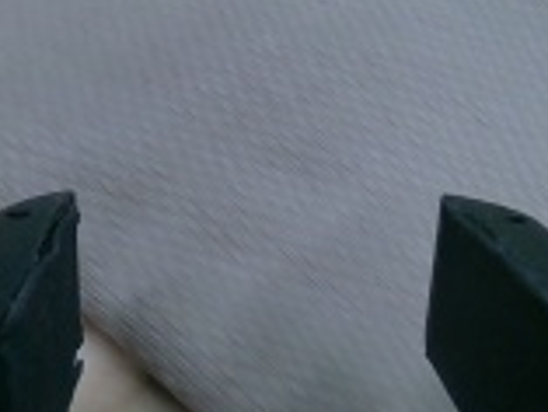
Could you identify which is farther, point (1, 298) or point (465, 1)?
point (465, 1)

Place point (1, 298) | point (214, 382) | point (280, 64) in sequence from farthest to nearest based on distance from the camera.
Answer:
1. point (280, 64)
2. point (214, 382)
3. point (1, 298)

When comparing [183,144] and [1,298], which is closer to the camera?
[1,298]

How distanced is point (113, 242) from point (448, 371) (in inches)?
2.50

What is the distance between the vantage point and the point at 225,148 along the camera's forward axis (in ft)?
0.482

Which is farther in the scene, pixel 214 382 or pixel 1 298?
pixel 214 382

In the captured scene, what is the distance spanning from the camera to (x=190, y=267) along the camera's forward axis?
135mm

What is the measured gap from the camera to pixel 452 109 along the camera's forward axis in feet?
0.526

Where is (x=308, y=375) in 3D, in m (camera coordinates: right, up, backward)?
(0.006, -0.029, -0.131)

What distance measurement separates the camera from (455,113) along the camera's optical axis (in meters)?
0.160

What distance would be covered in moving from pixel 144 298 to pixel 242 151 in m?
0.035

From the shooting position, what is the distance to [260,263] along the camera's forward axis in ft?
0.452

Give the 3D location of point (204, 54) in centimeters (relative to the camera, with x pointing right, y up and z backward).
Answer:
(-1.5, 3.1, -15.6)

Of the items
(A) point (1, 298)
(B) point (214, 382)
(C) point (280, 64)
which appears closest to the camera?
(A) point (1, 298)

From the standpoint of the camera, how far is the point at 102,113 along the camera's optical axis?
145 mm

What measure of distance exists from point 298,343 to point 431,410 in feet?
0.081

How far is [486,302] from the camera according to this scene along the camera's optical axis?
89mm

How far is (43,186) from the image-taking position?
136 millimetres

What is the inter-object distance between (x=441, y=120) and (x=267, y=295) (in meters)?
0.053

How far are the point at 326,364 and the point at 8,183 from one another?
0.215ft

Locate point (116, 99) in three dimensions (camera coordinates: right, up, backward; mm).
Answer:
(-31, 21, -147)

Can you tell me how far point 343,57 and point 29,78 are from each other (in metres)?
0.065

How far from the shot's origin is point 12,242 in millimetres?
82
